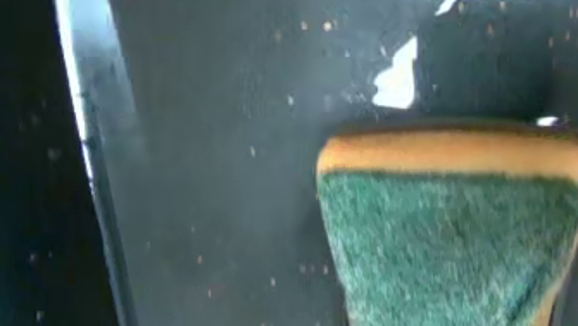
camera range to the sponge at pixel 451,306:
10.7 centimeters
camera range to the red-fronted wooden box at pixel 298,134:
not in this picture
